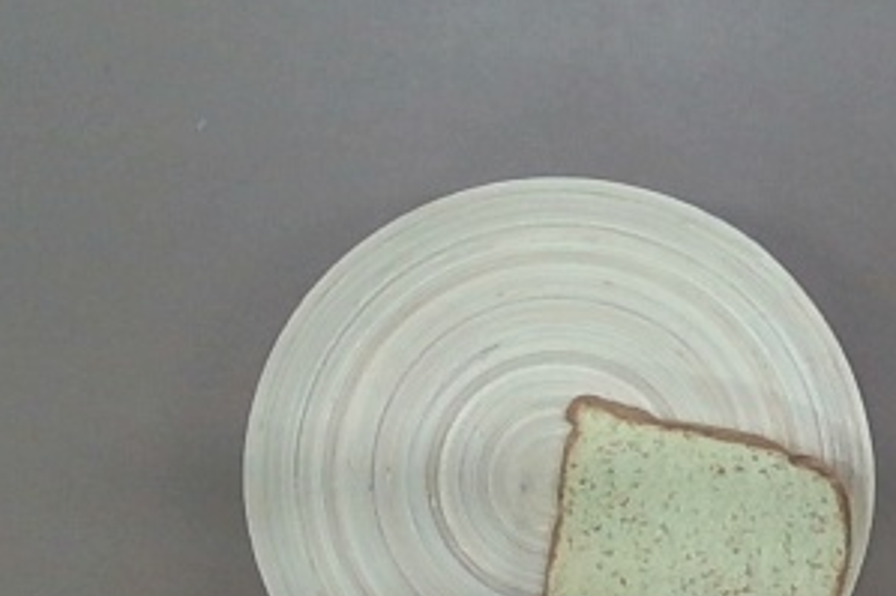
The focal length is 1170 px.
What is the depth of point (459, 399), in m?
0.564
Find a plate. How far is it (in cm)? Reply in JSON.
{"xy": [424, 372], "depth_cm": 55.6}
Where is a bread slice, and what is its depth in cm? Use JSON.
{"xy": [705, 543], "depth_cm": 54.9}
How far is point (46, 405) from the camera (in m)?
0.575
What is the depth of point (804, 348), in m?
0.540
